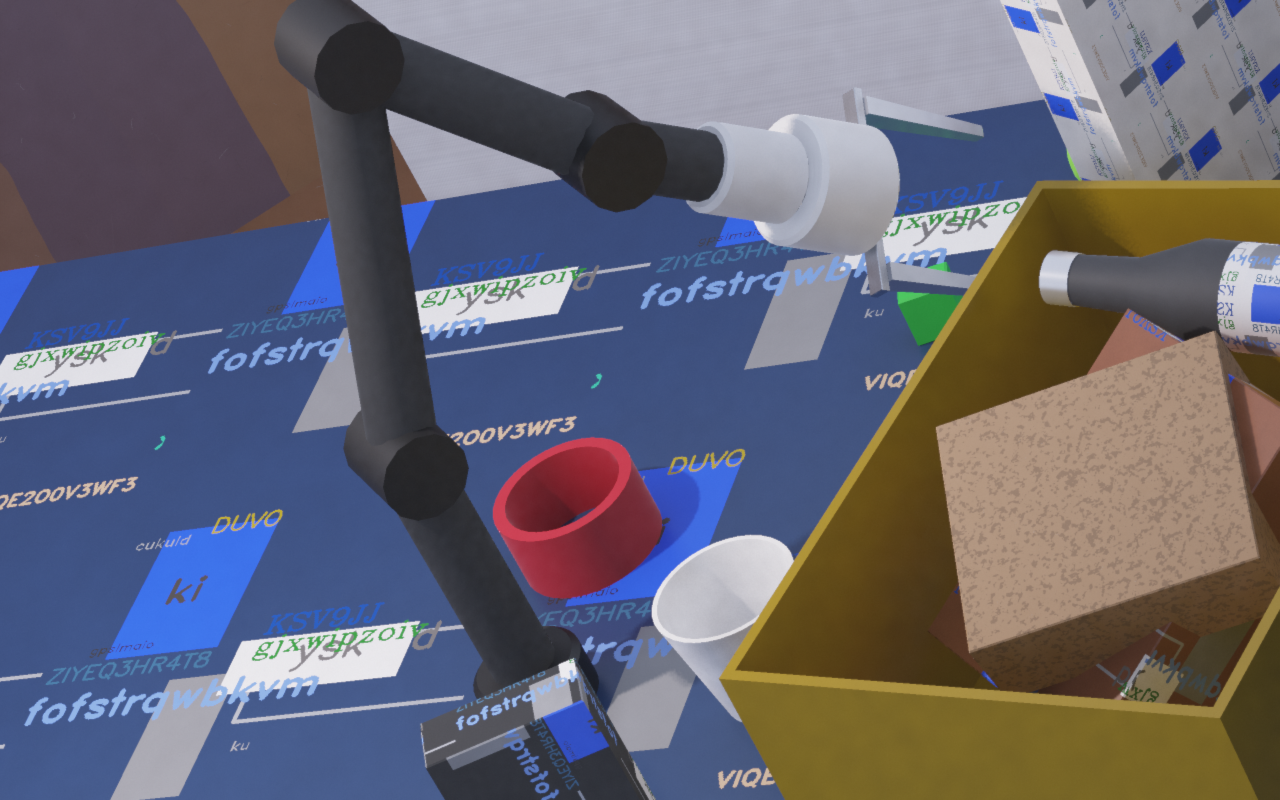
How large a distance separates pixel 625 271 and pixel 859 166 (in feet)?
1.45

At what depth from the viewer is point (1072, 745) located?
230.6 cm

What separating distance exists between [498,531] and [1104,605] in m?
0.62

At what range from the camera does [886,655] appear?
252.5cm

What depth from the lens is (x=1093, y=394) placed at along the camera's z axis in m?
2.44

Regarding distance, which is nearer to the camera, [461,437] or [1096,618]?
[1096,618]

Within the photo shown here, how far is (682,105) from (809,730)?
1700mm

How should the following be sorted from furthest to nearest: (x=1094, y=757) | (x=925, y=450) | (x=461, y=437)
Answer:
(x=461, y=437), (x=925, y=450), (x=1094, y=757)

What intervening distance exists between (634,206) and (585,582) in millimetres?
314

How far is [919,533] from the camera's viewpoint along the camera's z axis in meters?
2.55

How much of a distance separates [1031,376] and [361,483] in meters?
0.55

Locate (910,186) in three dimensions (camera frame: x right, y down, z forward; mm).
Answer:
(175, -138, 3011)

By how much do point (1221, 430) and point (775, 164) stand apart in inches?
14.14

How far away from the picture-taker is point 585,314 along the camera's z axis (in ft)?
10.01

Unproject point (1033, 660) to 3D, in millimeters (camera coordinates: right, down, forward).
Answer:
(204, 135, 2405)

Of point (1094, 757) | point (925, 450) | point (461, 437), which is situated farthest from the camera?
point (461, 437)

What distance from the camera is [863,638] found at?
98.72 inches

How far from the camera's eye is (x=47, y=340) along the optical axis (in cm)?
331.3

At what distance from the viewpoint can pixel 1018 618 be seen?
7.843 ft

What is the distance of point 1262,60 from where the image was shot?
8.783ft

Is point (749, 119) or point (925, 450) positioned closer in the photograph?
point (925, 450)

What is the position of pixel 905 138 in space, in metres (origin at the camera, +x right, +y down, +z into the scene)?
(0.175, -0.172, 3.057)
